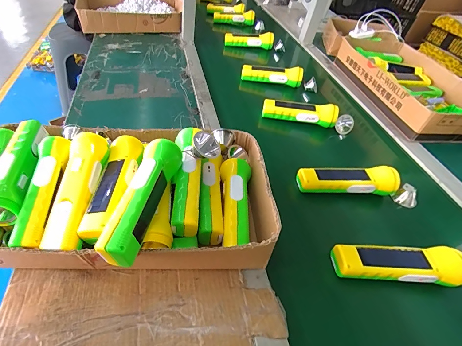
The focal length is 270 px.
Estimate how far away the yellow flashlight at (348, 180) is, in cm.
48.8
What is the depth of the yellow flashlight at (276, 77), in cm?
76.4
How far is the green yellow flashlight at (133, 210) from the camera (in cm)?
32.5
